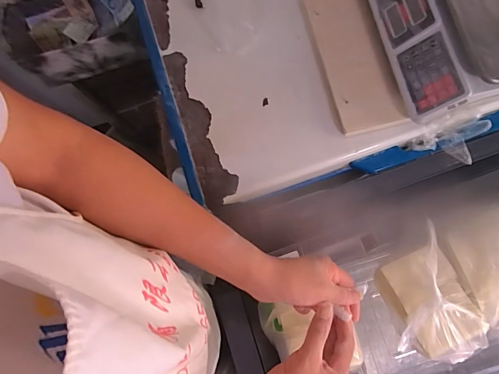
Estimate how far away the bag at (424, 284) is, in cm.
56.0
